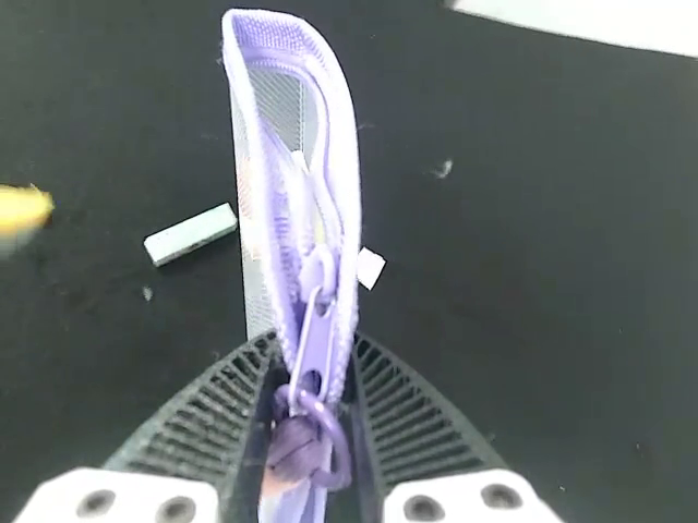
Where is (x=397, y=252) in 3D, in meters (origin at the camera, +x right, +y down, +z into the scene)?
(0.040, -0.004, 0.370)

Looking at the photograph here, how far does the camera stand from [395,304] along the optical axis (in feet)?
1.174

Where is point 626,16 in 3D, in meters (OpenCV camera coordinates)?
(0.287, -0.244, 0.502)

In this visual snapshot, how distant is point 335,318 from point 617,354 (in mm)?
344

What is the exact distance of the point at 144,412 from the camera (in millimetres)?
306

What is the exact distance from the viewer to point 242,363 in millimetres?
116

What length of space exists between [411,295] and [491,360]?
74 mm

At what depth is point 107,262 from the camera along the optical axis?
12.91 inches

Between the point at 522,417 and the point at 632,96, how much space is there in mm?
320

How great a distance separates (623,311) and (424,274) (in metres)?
0.166

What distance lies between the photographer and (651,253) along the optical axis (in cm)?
41.6

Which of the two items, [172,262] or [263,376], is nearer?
[263,376]

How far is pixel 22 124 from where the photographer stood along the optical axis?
34.4cm

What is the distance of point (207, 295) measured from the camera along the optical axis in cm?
33.4

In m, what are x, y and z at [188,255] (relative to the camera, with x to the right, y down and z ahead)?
(-0.107, -0.001, 0.339)

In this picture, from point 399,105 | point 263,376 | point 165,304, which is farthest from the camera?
point 399,105

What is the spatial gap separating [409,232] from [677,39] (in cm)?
37.8

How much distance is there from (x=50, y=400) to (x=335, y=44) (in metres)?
0.335

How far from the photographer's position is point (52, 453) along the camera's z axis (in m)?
0.290

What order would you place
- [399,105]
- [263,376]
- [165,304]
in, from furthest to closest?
[399,105] > [165,304] > [263,376]

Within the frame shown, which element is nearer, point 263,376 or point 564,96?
point 263,376

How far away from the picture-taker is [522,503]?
7.6 cm

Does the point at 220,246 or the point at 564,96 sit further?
the point at 564,96
